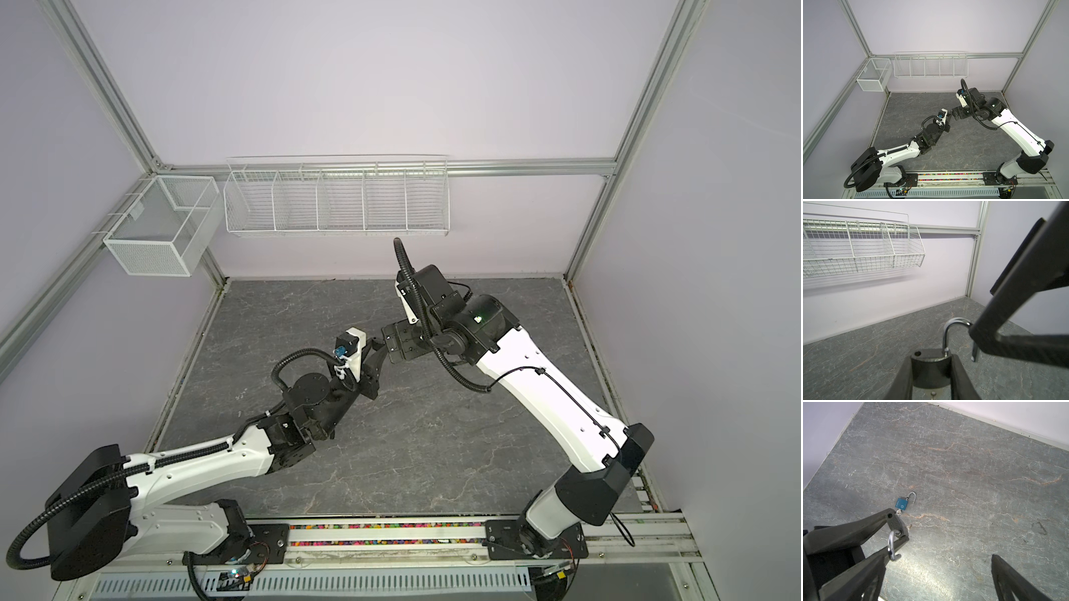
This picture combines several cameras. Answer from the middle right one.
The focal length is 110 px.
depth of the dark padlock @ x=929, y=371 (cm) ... 8.3
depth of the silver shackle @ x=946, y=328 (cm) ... 9.4
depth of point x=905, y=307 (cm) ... 62.7
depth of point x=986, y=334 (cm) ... 6.0
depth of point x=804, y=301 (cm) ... 38.5
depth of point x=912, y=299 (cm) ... 63.1
